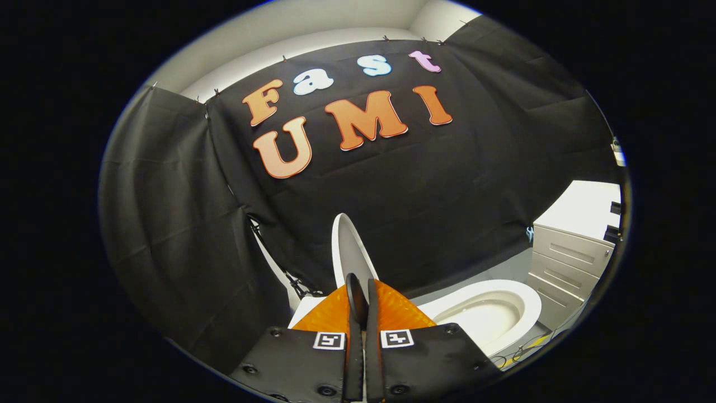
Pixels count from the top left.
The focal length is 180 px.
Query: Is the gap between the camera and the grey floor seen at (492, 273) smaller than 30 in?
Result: No
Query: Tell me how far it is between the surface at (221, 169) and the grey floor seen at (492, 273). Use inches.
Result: ~78.5 in
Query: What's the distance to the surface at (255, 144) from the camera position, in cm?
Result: ~85.2 cm
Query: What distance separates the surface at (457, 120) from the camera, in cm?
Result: ~88.1 cm
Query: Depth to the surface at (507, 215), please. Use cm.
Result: ~100.7 cm
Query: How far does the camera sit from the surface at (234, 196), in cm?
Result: ~89.5 cm
